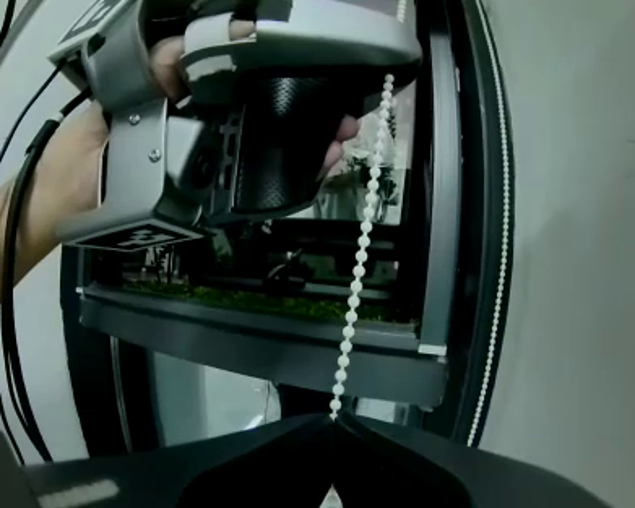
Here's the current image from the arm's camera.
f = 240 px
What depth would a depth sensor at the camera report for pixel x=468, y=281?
The scene depth at pixel x=468, y=281 is 9.5 inches.
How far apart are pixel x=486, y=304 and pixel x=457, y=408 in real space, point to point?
The distance separating pixel x=486, y=304 and pixel x=457, y=408 is roughly 4.8 inches.
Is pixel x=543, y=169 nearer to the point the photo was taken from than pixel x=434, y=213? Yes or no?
Yes.
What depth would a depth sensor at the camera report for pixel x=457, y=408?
The range from the camera to pixel x=457, y=408 is 8.2 inches.
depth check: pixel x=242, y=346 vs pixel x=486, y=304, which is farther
Comparing how far pixel x=242, y=346 and pixel x=486, y=304 are from the camera, the farther is pixel x=242, y=346.
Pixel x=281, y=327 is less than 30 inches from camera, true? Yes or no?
Yes.
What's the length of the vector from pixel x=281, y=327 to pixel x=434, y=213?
The vector from pixel x=281, y=327 to pixel x=434, y=213 has a length of 9.0 inches.
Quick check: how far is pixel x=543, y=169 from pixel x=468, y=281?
Taking depth into account, pixel x=543, y=169 and pixel x=468, y=281 are 5.3 inches apart.
